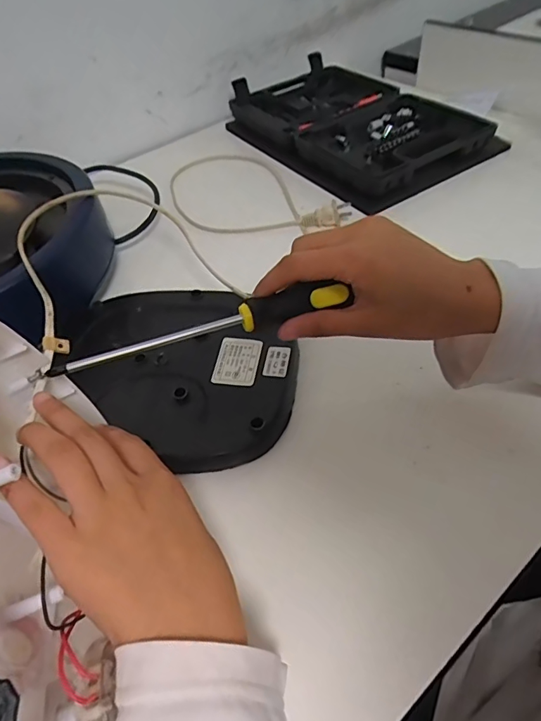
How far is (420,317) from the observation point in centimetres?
27.9

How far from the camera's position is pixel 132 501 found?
8.84 inches

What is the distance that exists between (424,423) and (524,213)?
0.370m

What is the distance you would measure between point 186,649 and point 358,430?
246 mm

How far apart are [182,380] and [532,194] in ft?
1.645

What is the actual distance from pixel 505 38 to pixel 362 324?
646 millimetres

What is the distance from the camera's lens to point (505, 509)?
0.380 meters

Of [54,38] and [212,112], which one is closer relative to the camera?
[54,38]

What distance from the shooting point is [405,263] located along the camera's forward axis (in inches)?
10.70

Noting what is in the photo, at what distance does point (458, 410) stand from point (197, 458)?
21.0 cm

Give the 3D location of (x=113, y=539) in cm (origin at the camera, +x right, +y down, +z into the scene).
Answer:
(-7.0, 8.0, 20.9)

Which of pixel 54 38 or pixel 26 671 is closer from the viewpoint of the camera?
pixel 26 671

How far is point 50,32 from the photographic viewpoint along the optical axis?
1.915ft

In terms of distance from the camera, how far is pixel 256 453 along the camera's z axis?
0.340 m

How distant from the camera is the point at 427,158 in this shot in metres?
0.543

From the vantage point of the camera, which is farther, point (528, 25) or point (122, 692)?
point (528, 25)

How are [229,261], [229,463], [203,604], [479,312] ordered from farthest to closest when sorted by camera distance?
[229,261], [229,463], [479,312], [203,604]

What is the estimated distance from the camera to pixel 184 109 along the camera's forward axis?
2.365ft

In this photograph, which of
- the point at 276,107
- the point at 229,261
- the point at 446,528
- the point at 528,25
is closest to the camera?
the point at 446,528

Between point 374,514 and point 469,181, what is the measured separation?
43.0cm

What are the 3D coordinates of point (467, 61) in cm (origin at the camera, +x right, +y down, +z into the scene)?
(31.7, -48.0, 74.7)

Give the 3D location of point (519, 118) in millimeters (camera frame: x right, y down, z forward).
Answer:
(364, -354, 678)

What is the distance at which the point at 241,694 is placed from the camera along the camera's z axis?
0.605 ft
